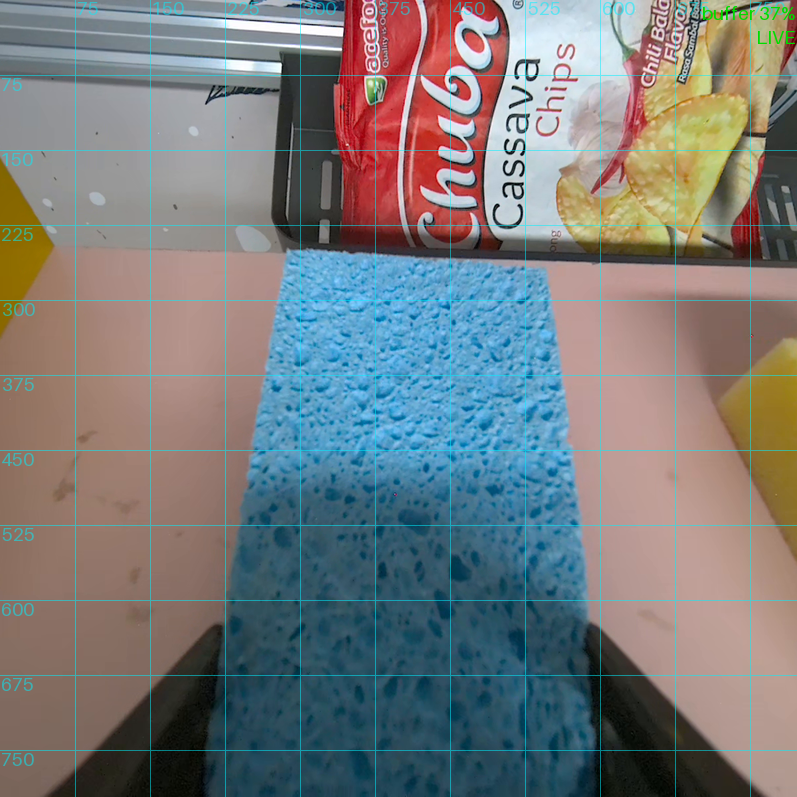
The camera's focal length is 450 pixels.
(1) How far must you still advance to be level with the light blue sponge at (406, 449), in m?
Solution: 0.020 metres.
